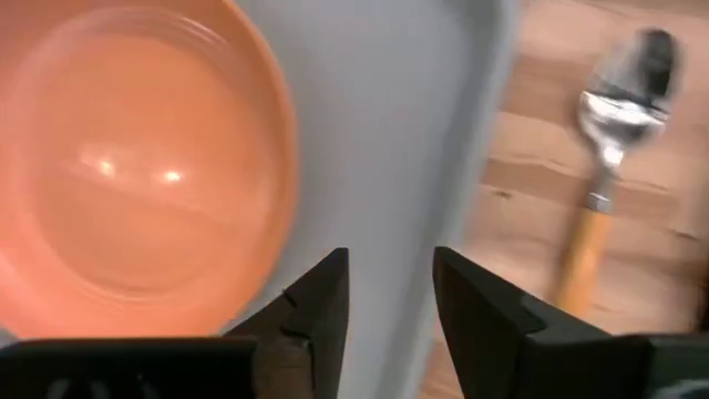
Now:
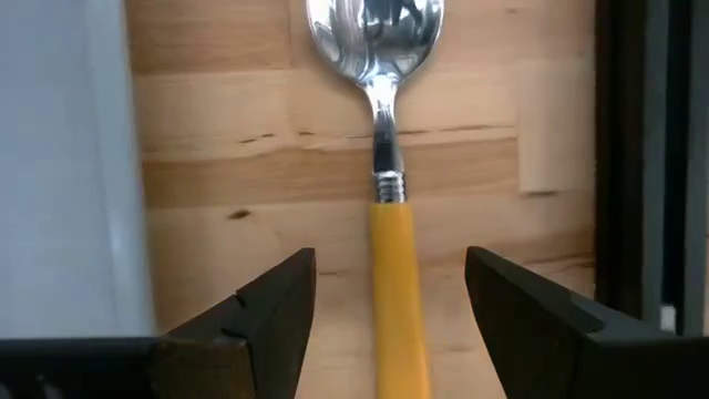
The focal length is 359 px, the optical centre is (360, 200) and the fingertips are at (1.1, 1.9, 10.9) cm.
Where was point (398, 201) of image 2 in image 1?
[607, 213]
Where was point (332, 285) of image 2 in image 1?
[535, 246]
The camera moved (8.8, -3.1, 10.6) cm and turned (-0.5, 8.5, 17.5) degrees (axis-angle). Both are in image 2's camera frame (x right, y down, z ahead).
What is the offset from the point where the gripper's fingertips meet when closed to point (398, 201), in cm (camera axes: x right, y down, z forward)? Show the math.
Match in image 1: (607, 213)
Lens distortion: small
Without the rotation = (607, 213) rotated by (0.5, -8.5, -17.5) degrees = (529, 148)
Shift in x = 529 - 398 = 131 px
Pixels from centre = 529 - 360 = 169 px
Depth = (focal length * move right - pixels from centre * move ahead) / shift = (359 * 8.8 - 169 * 10.6) / 131 = (3159.2 - 1791.4) / 131 = 1367.8 / 131 = 10.4 cm
Right of the camera = (x - centre x) * depth / focal length = (398 - 360) * 10.4 / 359 = 1.1 cm
Down from the camera = (y - centre y) * depth / focal length = (201 - 200) * 10.4 / 359 = 0.0 cm
From the fingertips = (right, down, depth) - fingertips = (1.1, 0.0, 10.4) - (1.1, 1.9, 10.9) = (0.0, -1.9, -0.5) cm
Between the fingers? no
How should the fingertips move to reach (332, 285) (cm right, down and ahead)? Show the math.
Match in image 1: (535, 246)
Lens distortion: small
Without the rotation = (535, 246) rotated by (0.5, -8.5, -17.5) degrees = (479, 197)
Shift in x = 479 - 332 = 147 px
Pixels from centre = 479 - 360 = 119 px
Depth = (focal length * move right - pixels from centre * move ahead) / shift = (359 * 8.8 - 119 * 10.6) / 147 = (3159.2 - 1261.4) / 147 = 1897.8 / 147 = 12.9 cm
Right of the camera = (x - centre x) * depth / focal length = (332 - 360) * 12.9 / 359 = -1.0 cm
Down from the camera = (y - centre y) * depth / focal length = (285 - 200) * 12.9 / 359 = 3.1 cm
From the fingertips = (right, down, depth) - fingertips = (-1.0, 3.1, 12.9) - (1.1, 1.9, 10.9) = (-2.1, 1.2, 2.0) cm
Between the fingers? no
